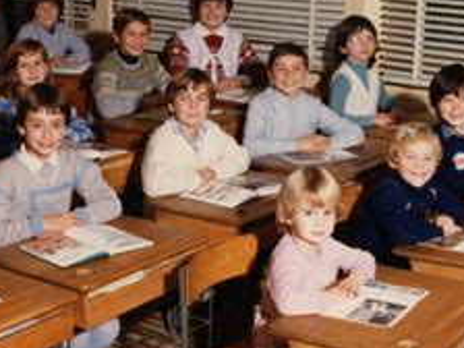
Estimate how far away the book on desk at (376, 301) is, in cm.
312.3
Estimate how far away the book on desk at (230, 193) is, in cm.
434.8
